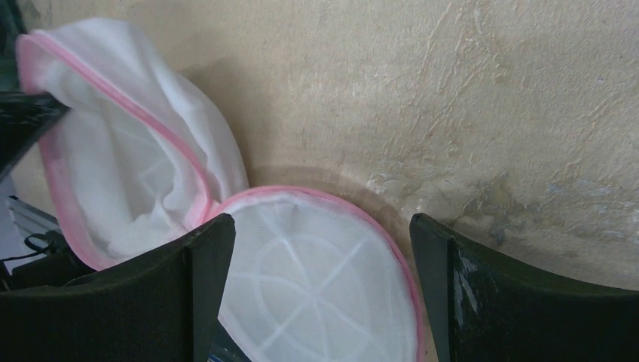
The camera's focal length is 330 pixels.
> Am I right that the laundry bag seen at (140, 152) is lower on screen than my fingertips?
no
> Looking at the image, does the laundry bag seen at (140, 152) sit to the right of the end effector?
no
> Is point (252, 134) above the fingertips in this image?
yes
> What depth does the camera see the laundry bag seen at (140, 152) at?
9.3 in
